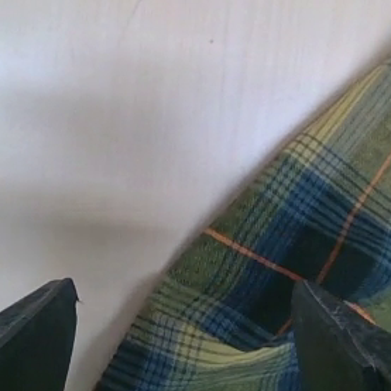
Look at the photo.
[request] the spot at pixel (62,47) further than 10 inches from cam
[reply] no
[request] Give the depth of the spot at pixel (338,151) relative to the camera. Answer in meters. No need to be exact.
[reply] That's 0.19 meters.
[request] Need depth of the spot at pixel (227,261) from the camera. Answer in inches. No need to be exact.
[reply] Depth: 7 inches.
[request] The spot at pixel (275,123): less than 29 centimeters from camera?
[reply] yes
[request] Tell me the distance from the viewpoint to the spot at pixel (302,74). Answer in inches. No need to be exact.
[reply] About 8 inches.
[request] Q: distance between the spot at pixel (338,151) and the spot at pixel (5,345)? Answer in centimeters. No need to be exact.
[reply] approx 13 centimeters
